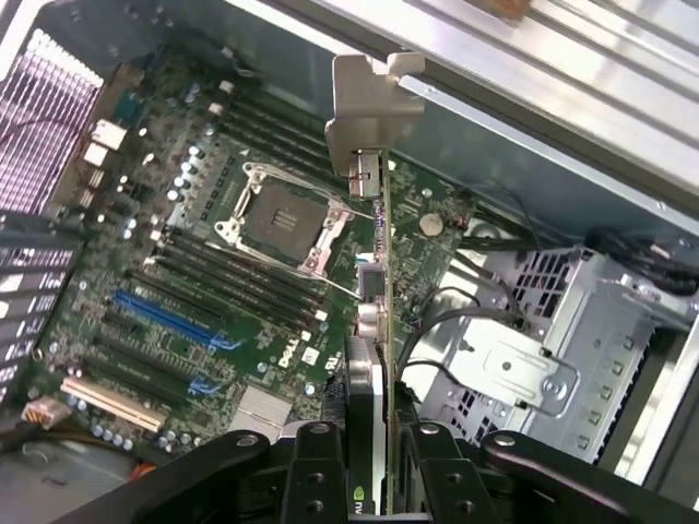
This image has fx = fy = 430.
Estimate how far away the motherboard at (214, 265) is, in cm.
36.1
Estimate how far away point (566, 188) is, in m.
0.256
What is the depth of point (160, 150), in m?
0.360
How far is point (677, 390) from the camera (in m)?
0.230
